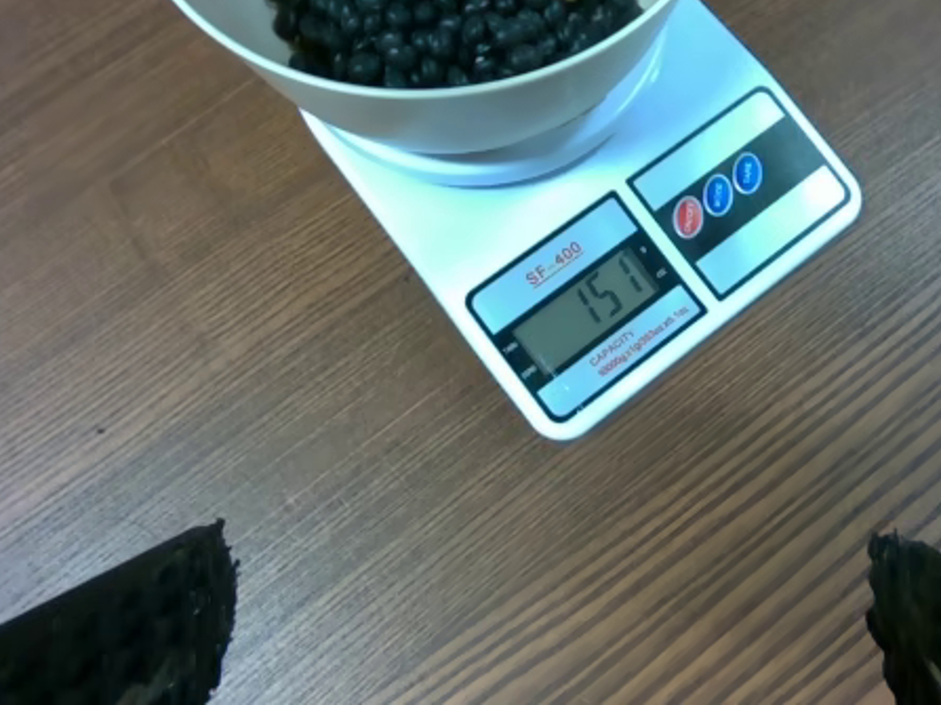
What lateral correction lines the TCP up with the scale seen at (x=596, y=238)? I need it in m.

Right 0.010 metres.

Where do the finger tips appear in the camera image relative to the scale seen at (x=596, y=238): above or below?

Below.

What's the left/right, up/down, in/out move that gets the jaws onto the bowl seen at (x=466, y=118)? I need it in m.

Left 0.027 metres, up 0.042 metres, forward 0.116 metres.

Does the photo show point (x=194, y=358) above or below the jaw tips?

Above.

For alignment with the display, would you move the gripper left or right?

Right.

